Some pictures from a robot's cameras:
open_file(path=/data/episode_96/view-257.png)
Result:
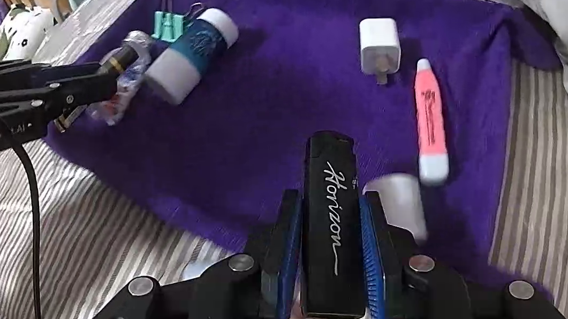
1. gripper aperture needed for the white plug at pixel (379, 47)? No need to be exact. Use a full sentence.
The physical width of the white plug at pixel (379, 47) comes out to 0.03 m.
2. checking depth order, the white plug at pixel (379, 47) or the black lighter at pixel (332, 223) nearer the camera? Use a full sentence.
Measured from the camera, the closer of the white plug at pixel (379, 47) and the black lighter at pixel (332, 223) is the black lighter.
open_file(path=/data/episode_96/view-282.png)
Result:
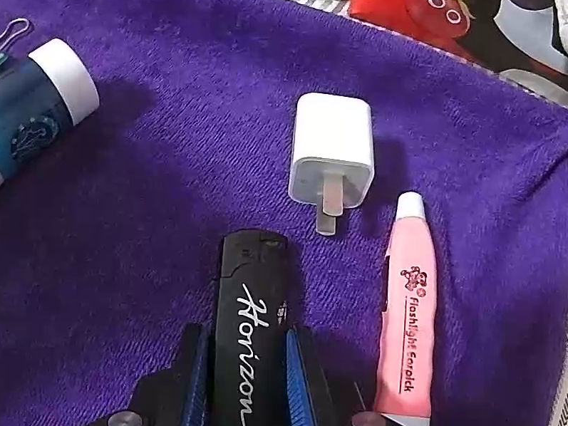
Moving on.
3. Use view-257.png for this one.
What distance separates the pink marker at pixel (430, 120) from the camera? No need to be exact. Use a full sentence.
The camera is separated from the pink marker at pixel (430, 120) by 0.19 m.
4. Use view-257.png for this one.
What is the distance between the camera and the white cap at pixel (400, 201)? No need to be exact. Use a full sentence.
The white cap at pixel (400, 201) lies at roughly 0.14 m from the camera.
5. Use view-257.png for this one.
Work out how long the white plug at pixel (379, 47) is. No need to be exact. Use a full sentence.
In real life, the white plug at pixel (379, 47) is about 0.05 m long.
